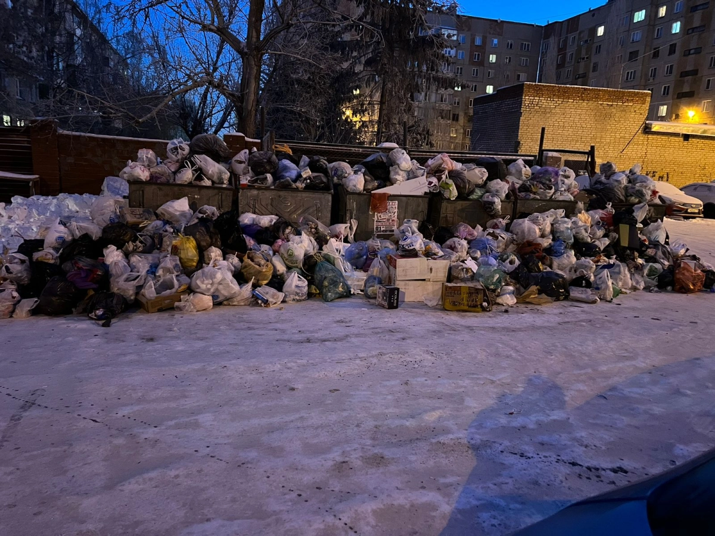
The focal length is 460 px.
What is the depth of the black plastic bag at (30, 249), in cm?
521.5
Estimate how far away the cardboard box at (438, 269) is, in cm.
567.2
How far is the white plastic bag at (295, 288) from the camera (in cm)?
548.0
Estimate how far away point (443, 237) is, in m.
7.06
